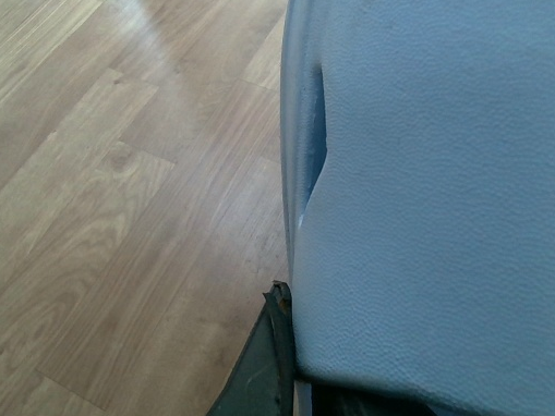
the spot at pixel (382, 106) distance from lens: 7 centimeters
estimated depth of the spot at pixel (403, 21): 7 centimeters
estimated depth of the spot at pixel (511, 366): 6 centimeters
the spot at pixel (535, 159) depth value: 6 centimeters
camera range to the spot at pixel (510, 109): 6 centimeters
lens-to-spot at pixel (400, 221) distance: 7 centimeters
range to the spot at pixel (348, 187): 7 centimeters
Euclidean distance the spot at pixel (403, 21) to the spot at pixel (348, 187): 3 centimeters
